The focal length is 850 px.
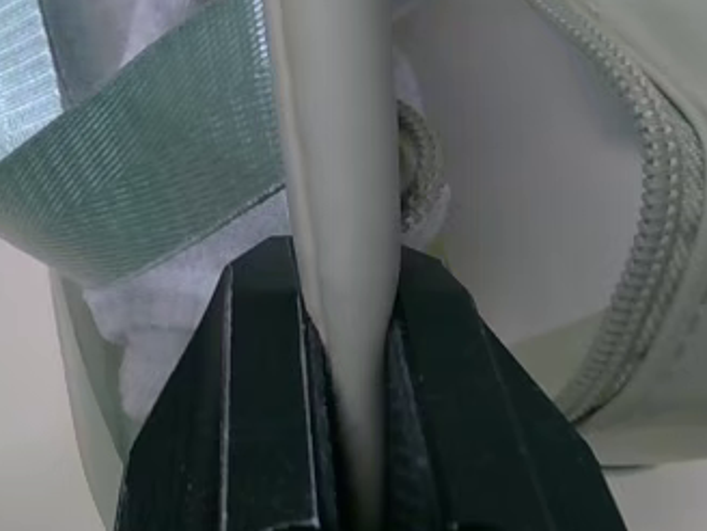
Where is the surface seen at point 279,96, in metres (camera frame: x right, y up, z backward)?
(-0.006, 0.015, -0.072)

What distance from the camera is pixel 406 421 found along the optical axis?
0.216 ft

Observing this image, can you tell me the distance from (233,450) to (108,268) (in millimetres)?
66

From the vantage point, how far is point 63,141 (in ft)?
0.34

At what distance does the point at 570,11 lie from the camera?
10.4cm

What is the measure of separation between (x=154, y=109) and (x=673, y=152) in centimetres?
5.4

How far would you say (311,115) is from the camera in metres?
0.07

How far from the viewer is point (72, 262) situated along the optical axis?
0.12m

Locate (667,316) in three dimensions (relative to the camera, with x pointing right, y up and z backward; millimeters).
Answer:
(30, -5, -88)

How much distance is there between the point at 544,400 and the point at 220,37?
0.04 meters

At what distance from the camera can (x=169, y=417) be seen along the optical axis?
0.06m

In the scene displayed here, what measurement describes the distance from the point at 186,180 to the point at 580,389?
5.1 centimetres

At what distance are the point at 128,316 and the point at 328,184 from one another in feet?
0.22

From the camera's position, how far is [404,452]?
0.07 m

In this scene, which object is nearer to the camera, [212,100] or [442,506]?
[442,506]

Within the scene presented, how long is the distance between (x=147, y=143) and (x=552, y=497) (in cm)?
6.1

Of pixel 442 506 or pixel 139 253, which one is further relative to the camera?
pixel 139 253

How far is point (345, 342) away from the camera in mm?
70

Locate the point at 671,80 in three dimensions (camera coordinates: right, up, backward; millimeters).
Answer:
(35, 21, -98)

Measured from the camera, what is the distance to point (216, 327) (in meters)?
0.07
